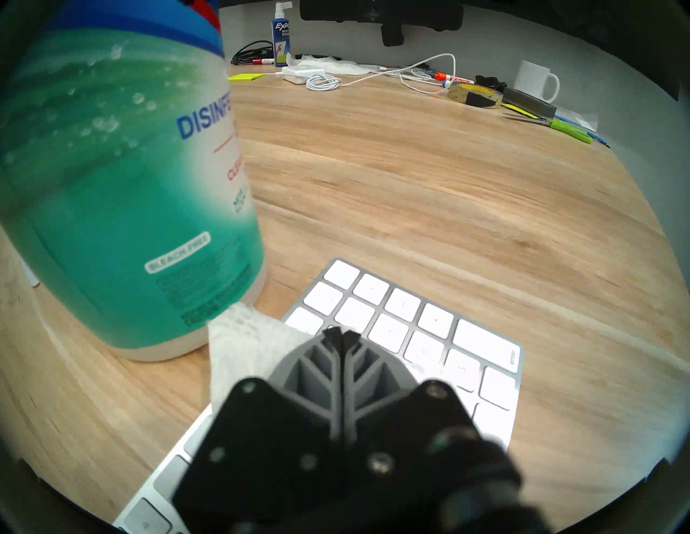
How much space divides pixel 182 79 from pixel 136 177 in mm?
29

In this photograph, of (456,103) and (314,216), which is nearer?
(314,216)

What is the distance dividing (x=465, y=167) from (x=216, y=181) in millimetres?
264

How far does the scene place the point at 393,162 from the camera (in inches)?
10.58

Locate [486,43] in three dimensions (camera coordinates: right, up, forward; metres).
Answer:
(0.408, 0.630, 0.613)

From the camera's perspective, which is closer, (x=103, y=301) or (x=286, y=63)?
(x=103, y=301)

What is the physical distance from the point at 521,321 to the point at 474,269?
0.140 feet

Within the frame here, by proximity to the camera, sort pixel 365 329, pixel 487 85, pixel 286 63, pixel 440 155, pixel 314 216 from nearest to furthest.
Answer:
pixel 365 329 → pixel 314 216 → pixel 440 155 → pixel 487 85 → pixel 286 63

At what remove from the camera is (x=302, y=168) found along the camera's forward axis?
25.3 centimetres

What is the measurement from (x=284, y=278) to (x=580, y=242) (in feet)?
0.78

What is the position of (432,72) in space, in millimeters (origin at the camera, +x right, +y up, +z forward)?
(272, 583, 718)

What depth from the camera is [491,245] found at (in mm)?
183

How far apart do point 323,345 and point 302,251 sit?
8.3 cm

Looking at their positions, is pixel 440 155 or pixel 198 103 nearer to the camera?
pixel 198 103

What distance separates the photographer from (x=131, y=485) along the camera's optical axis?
0.253ft

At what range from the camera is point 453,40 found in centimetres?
64.9

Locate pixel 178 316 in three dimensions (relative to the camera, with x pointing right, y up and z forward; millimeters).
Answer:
(-66, -21, 100)

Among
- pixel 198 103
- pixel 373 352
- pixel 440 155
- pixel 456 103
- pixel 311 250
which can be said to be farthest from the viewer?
pixel 456 103

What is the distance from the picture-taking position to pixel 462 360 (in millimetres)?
117

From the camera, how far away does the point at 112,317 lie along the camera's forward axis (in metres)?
0.09

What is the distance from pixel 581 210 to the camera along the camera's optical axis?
226 millimetres

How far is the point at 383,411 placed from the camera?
7.0cm

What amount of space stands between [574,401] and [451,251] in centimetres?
11.2
